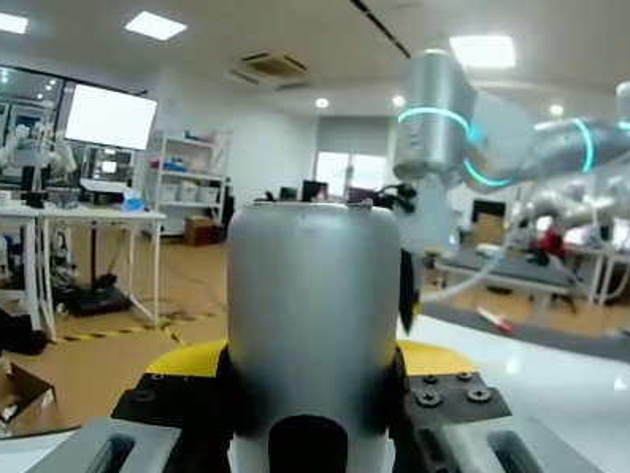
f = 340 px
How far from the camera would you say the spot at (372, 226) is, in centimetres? 8.4
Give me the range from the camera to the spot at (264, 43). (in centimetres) 334.2
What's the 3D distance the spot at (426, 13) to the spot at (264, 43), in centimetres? 190.0
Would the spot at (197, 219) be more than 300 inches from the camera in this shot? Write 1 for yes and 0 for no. 0
